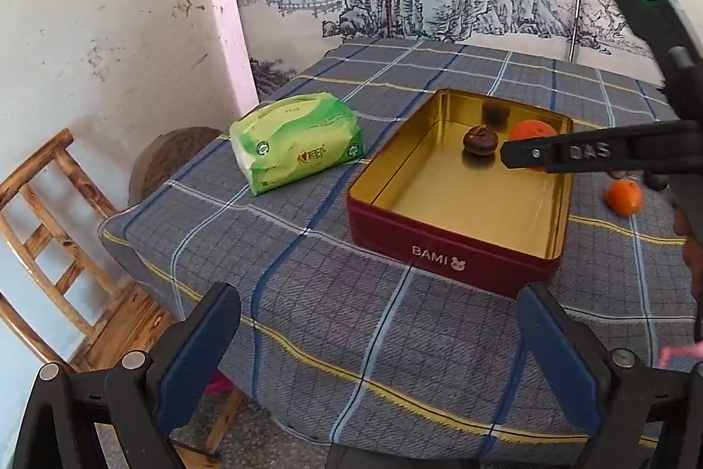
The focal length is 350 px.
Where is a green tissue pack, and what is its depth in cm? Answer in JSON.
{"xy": [285, 141], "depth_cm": 35.0}
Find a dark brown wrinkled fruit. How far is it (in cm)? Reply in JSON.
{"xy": [480, 141], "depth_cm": 38.2}
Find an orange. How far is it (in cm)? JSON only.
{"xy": [623, 197], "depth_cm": 28.9}
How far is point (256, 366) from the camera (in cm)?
26.5
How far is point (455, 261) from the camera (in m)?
0.253
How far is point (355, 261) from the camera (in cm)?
28.8
